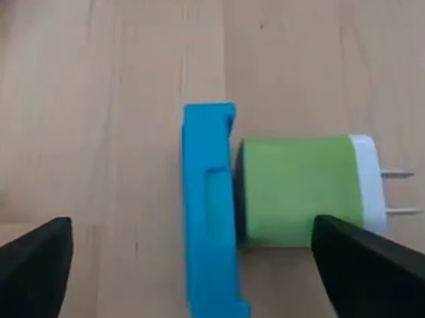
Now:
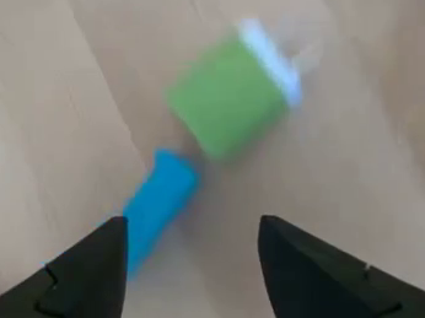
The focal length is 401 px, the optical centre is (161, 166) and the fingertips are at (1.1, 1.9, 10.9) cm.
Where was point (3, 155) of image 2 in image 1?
[84, 87]
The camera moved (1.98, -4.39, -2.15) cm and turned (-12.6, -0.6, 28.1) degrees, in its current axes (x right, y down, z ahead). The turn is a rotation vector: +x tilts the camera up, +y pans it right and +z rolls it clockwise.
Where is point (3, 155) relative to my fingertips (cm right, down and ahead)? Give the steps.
Same point in image 1: (84, 87)
Lens distortion: small
Corrected for the turn = (84, 87) rotated by (12.6, 0.6, -28.1) degrees = (32, 43)
Disparity in y = 43 − 155 = -112 px
Pixels from centre = 43 − 166 = -123 px
Depth = (focal length × move down − pixels from centre × move ahead) ÷ disparity = (401 × (-4.39) − (-123) × (-2.15)) ÷ (-112) = (-1760.39 − 264.45) ÷ (-112) = -2024.84 ÷ (-112) = 18.1 cm
Right of the camera = (x − centre x) × depth ÷ focal length = (3 − 161) × 18.1 ÷ 401 = -7.1 cm
Down from the camera = (y − centre y) × depth ÷ focal length = (155 − 166) × 18.1 ÷ 401 = -0.5 cm
From the fingertips = (right, down, depth) − fingertips = (-7.1, -0.5, 18.1) − (1.1, 1.9, 10.9) = (-8.2, -2.4, 7.2) cm
Between the fingers? no
